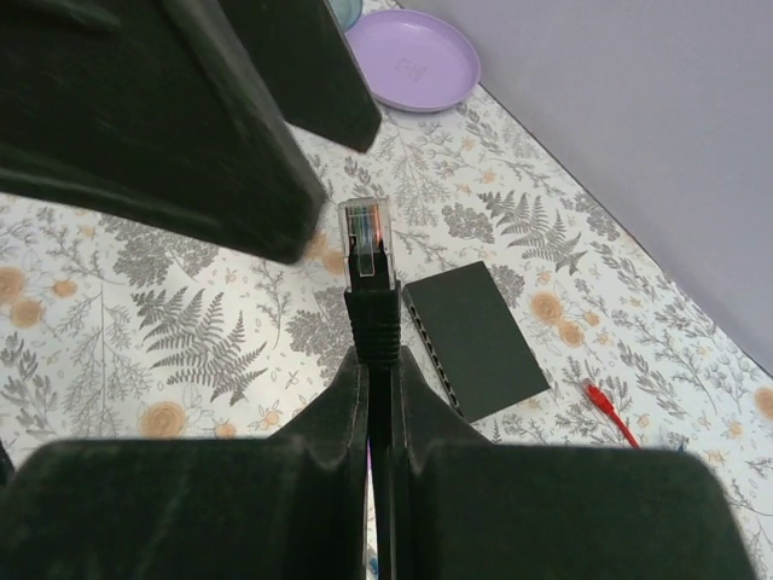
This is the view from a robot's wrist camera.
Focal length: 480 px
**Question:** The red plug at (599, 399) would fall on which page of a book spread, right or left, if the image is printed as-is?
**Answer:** right

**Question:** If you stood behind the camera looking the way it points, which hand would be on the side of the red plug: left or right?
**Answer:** right

